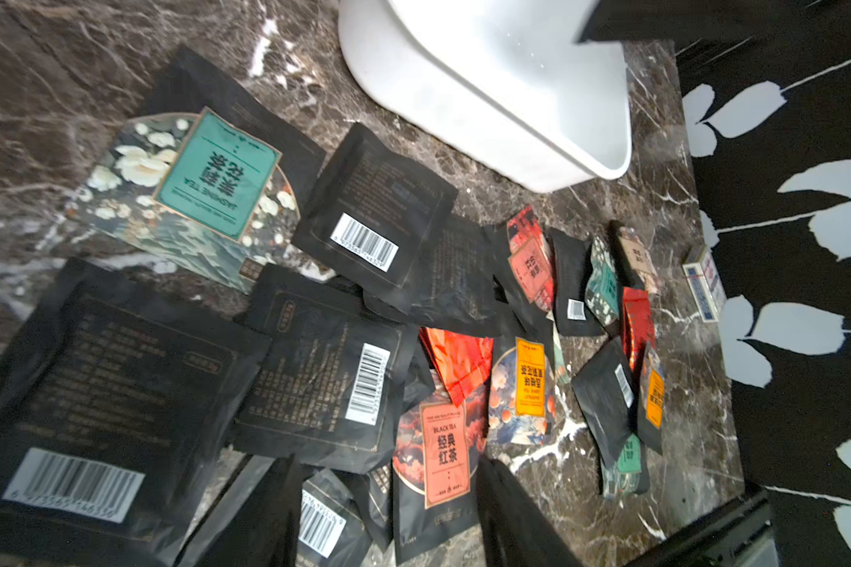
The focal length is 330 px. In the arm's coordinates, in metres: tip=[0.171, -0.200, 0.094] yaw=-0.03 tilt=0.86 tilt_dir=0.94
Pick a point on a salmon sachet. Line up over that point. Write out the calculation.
Salmon sachet: at (443, 455)
Going straight down, the gripper lands at: (309, 429)
Offset right in the image ≈ 0.084 m
Offset up in the image ≈ -0.022 m
Image right, in the arm's axes = (cos(yaw), sin(yaw)) = (cos(-0.03), sin(-0.03)) = (1.000, -0.030)
Image up, in the arm's axes = (-sin(yaw), cos(yaw)) = (0.030, 1.000)
Move = offset right × image right + offset up × image up = 0.084 × (1.000, -0.030) + (-0.022) × (0.030, 1.000) = (0.083, -0.025) m
Goal = tip + move = (0.171, -0.200) + (0.083, -0.025) = (0.254, -0.225) m
Distance to move = √(0.083² + (-0.025)²) = 0.087 m
Lined up before the move (within 0.02 m)? 0.087 ≥ 0.02, so no
